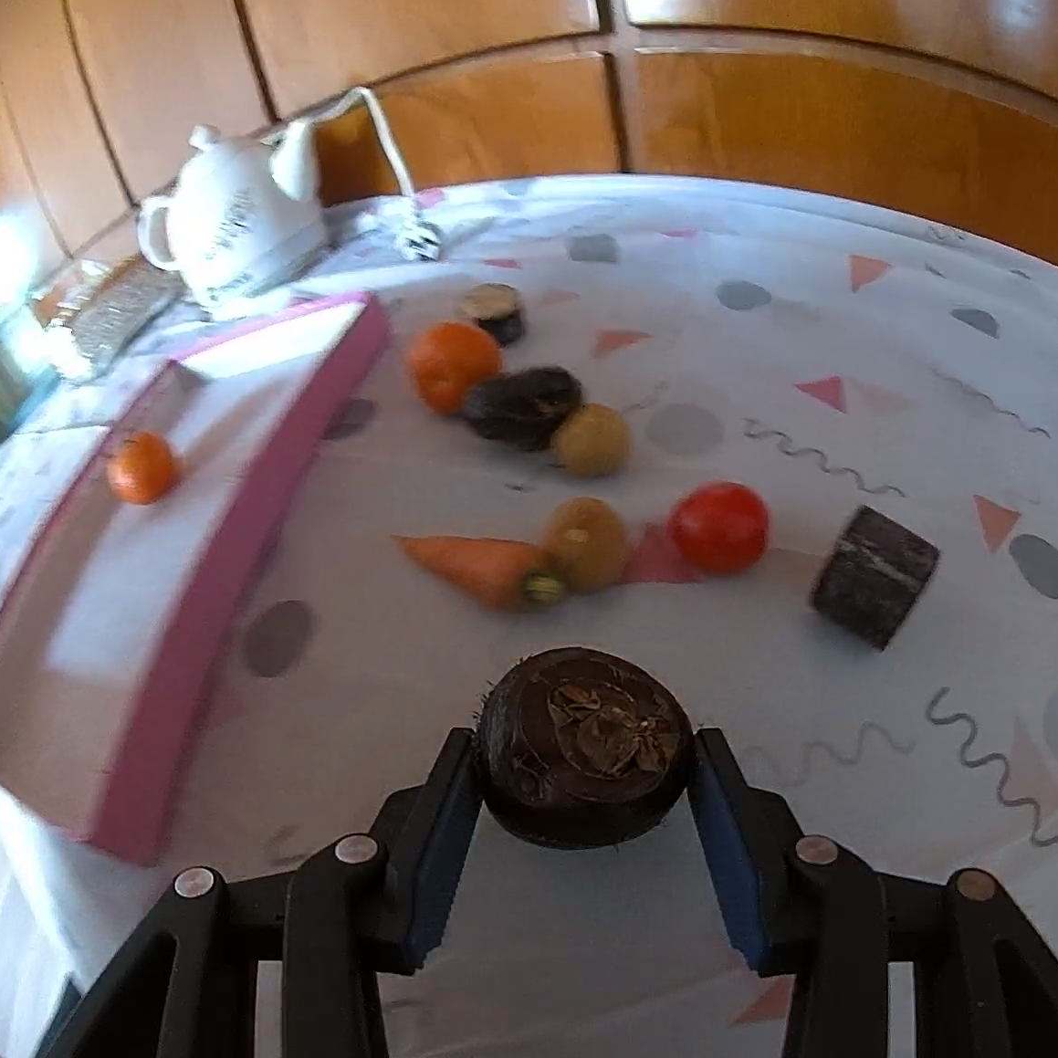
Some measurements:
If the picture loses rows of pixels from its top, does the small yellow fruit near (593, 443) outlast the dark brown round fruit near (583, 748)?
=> no
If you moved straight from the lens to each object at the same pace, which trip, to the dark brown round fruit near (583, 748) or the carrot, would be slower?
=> the carrot
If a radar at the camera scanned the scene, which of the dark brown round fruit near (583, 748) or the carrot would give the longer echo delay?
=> the carrot
